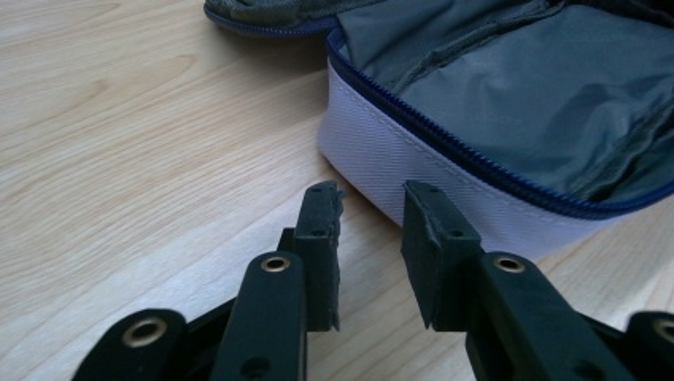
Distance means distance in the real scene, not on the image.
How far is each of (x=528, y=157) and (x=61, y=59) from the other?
8.55 inches

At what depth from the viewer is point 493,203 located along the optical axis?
8.6cm

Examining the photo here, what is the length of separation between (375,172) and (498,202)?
35 millimetres

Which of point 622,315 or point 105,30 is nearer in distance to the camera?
point 622,315

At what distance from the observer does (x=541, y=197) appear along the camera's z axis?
0.08 m

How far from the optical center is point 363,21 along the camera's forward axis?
148 mm

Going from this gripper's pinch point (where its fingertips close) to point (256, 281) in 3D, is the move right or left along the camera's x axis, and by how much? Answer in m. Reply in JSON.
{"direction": "left", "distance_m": 0.025}

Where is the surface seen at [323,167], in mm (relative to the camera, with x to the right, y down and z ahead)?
(-6, -10, 143)

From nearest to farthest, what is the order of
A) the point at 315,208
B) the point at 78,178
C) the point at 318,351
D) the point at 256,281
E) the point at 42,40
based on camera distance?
the point at 256,281 → the point at 315,208 → the point at 318,351 → the point at 78,178 → the point at 42,40

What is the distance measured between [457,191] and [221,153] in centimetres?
9.7

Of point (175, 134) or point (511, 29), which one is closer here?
point (175, 134)

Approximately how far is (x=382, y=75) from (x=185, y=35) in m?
0.11

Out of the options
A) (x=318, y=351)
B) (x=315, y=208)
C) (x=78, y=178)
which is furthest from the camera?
(x=78, y=178)

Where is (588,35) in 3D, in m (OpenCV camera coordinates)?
(0.142, -0.088, 0.193)

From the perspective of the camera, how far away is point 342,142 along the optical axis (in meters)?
0.11

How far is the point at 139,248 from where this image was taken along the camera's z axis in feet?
0.39

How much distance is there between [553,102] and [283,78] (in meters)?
0.13

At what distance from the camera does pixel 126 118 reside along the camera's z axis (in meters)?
0.15

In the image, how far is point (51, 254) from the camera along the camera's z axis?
0.377 ft

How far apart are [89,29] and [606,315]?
0.872ft

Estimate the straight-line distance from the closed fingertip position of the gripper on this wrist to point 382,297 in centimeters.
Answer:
2.9

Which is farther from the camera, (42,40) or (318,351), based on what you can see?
(42,40)

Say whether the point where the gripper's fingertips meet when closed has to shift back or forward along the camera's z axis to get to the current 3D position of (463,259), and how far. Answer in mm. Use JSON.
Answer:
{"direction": "back", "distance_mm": 42}

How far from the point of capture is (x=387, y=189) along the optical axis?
0.10 metres

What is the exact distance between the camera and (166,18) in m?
0.19

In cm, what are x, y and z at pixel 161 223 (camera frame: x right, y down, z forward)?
(-6.4, 1.2, 12.4)

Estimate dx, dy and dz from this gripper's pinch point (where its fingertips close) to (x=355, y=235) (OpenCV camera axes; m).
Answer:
(-0.003, 0.009, 0.014)
